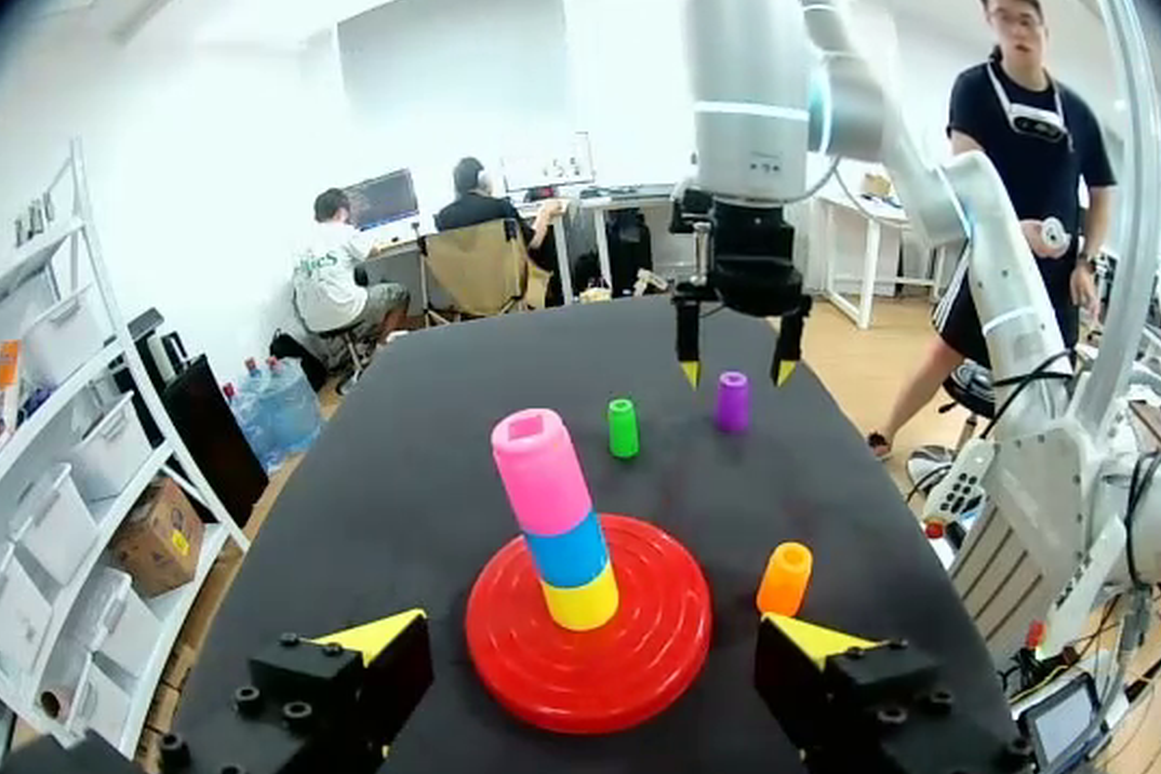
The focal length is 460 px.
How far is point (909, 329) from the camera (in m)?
2.236
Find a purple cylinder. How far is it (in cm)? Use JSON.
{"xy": [731, 401], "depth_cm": 44.4}
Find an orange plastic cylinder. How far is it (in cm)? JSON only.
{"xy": [790, 563], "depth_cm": 27.4}
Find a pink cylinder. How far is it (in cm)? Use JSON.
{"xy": [535, 452], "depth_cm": 20.1}
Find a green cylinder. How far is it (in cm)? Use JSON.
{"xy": [621, 409], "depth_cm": 42.3}
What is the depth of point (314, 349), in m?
2.490
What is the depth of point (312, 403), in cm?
189.0
